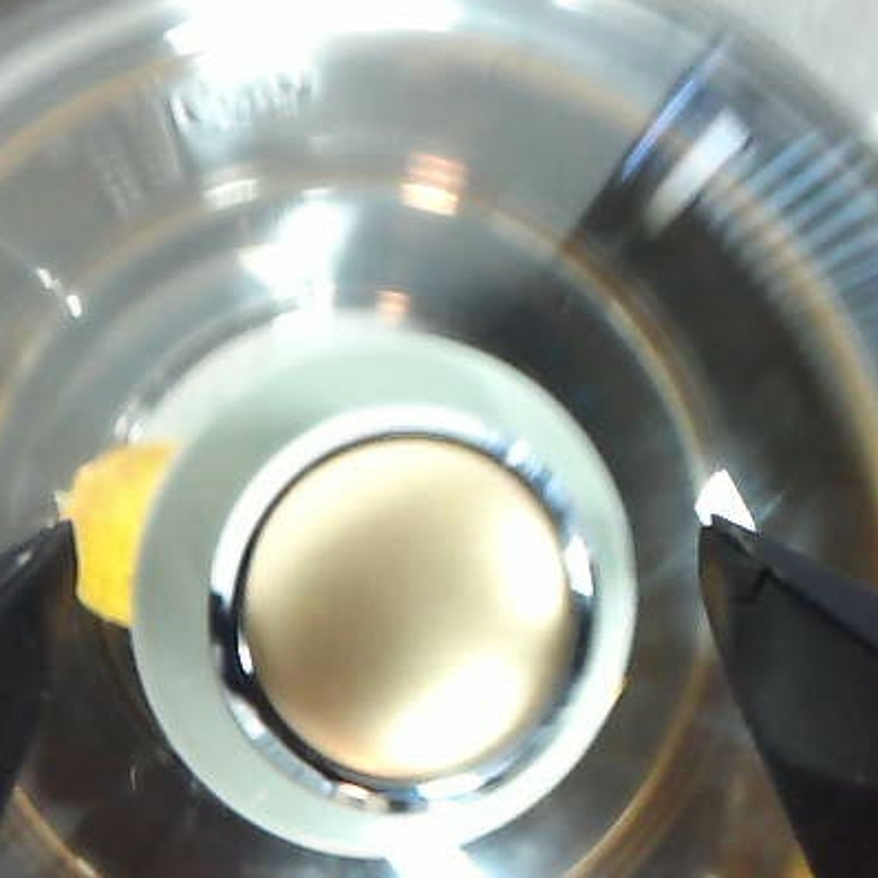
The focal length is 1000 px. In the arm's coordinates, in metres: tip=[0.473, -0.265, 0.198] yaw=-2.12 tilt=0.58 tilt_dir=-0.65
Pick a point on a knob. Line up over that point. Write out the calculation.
Knob: at (387, 640)
Where the gripper would land: (390, 552)
Offset right in the image ≈ 0.000 m
Offset up in the image ≈ -0.011 m
Image right, in the arm's axes = (cos(yaw), sin(yaw)) = (cos(-2.12), sin(-2.12)) = (-0.522, -0.853)
Image up, in the arm's axes = (-sin(yaw), cos(yaw)) = (0.853, -0.522)
Move = offset right × image right + offset up × image up = 0.000 × (-0.522, -0.853) + (-0.011) × (0.853, -0.522) = (-0.009, 0.006) m
Target = tip + move = (0.473, -0.265) + (-0.009, 0.006) = (0.464, -0.259) m
Distance to move = √((-0.009)² + 0.006²) = 0.011 m
Lined up already (within 0.02 m)? 0.011 < 0.02, so yes
